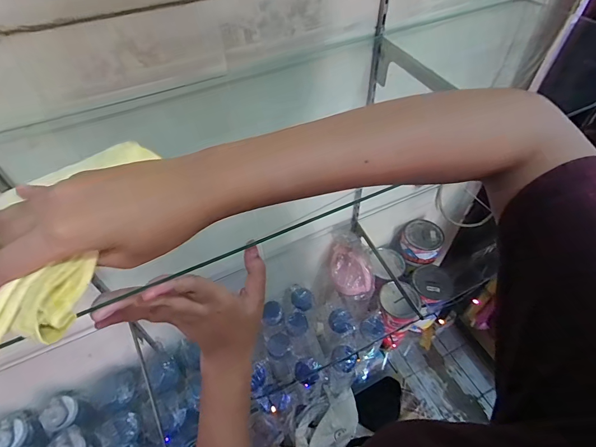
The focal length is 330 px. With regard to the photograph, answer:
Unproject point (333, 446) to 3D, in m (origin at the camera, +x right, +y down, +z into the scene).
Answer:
(0.125, 0.797, 1.189)

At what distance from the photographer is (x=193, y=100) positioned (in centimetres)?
41.0

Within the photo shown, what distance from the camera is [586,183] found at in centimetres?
20.1

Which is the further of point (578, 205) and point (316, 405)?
point (316, 405)

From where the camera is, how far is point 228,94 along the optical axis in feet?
1.39

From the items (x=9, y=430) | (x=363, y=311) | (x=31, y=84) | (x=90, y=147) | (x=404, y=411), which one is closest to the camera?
(x=31, y=84)

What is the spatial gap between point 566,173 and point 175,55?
1.251ft

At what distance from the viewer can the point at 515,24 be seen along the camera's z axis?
1.948 feet

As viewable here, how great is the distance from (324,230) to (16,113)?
577 mm

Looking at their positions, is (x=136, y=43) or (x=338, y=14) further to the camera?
(x=338, y=14)

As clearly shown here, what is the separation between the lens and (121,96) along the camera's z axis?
1.242 ft

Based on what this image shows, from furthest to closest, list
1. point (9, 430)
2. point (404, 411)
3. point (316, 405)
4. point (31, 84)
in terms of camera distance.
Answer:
point (404, 411), point (316, 405), point (9, 430), point (31, 84)

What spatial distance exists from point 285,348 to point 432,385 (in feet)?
3.17

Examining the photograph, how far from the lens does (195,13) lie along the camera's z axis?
0.36m

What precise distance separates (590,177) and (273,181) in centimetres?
19.1

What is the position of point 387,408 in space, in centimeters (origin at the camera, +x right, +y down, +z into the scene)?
(36.0, 74.5, 133.8)

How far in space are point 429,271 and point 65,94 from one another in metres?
0.83

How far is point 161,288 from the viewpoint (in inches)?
8.86

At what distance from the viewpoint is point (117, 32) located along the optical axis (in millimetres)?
338

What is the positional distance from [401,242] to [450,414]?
91.8cm

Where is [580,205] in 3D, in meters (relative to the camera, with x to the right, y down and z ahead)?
(0.172, -0.011, 0.203)

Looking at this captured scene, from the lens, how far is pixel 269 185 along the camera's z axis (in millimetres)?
199
